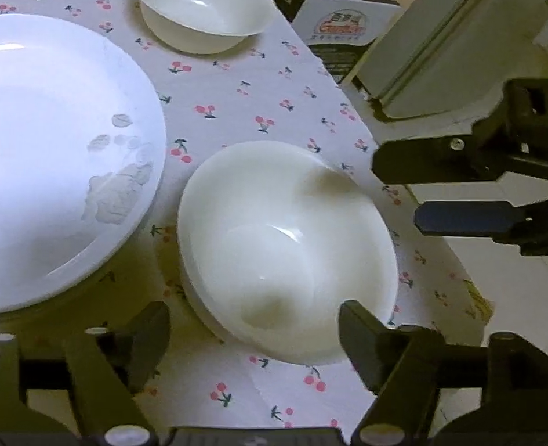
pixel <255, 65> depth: 32.5 centimeters
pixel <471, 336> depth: 28.8 centimeters
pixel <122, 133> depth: 20.7 centimeters
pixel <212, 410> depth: 19.4 centimeters
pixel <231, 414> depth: 19.7 centimeters
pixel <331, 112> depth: 33.5 centimeters
